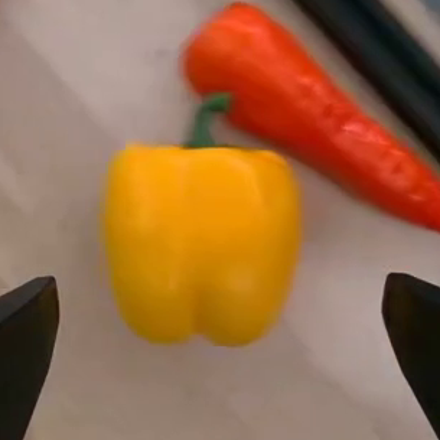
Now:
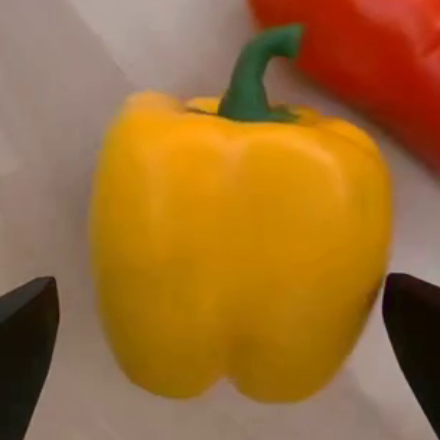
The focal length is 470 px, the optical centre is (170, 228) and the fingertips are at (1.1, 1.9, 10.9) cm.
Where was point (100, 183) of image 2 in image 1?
[108, 200]
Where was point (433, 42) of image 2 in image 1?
[302, 92]
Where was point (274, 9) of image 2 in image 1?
[206, 83]
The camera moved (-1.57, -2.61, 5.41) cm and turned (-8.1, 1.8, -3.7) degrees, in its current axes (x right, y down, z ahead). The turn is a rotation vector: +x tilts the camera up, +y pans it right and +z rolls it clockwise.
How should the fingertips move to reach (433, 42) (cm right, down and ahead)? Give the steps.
Same point in image 1: (302, 92)
Lens distortion: small
Corrected for the turn = (302, 92) rotated by (8.1, -1.8, 3.7) degrees = (304, 27)
Shift in x = 304 - 433 = -129 px
Pixels from centre = 304 - 170 = 134 px
Depth = (focal length * move right - pixels from centre * move ahead) / shift = (470 * (-1.57) - 134 * 5.41) / (-129) = (-737.9 - 724.94) / (-129) = -1462.84 / (-129) = 11.3 cm
Right of the camera = (x - centre x) * depth / focal length = (433 - 170) * 11.3 / 470 = 6.3 cm
Down from the camera = (y - centre y) * depth / focal length = (42 - 228) * 11.3 / 470 = -4.5 cm
From the fingertips = (right, down, depth) - fingertips = (6.3, -4.5, 11.3) - (1.1, 1.9, 10.9) = (5.2, -6.4, 0.4) cm
Between the fingers? no
